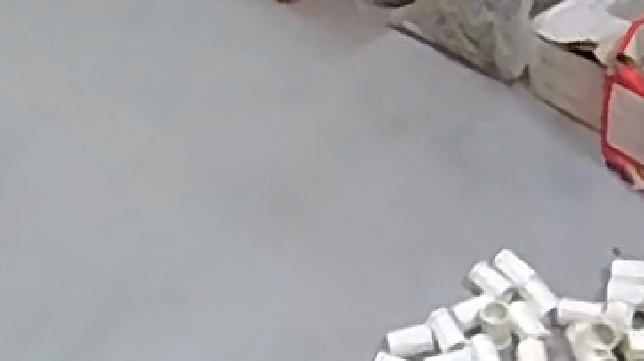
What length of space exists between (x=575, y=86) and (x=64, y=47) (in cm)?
63.4

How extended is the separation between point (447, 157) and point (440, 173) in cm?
2.0

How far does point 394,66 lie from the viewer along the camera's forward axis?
3.902 ft

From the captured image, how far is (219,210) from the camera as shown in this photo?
3.577 feet

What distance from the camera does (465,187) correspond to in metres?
1.01

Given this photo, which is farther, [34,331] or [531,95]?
[531,95]

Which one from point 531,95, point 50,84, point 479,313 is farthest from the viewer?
point 50,84

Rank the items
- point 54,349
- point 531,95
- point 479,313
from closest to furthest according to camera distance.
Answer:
point 479,313 → point 54,349 → point 531,95

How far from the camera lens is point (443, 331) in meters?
0.88

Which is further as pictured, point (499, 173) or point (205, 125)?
point (205, 125)

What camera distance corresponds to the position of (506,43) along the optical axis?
1072 mm

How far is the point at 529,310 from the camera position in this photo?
0.87 m

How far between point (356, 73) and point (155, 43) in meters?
0.27

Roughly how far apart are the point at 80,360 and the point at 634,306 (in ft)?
1.58

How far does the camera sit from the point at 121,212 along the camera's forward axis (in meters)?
1.10

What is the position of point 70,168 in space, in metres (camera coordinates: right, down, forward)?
(-0.270, -0.014, 1.152)

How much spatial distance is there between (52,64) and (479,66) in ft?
1.69

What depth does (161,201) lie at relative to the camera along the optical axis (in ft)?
3.61

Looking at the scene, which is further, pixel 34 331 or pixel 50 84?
pixel 50 84

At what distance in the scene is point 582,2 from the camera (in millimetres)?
1070

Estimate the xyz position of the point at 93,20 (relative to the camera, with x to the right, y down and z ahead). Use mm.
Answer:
(-286, -201, 1338)

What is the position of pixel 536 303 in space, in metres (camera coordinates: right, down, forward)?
(0.182, 0.104, 0.886)

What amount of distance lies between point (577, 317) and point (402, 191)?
9.64 inches
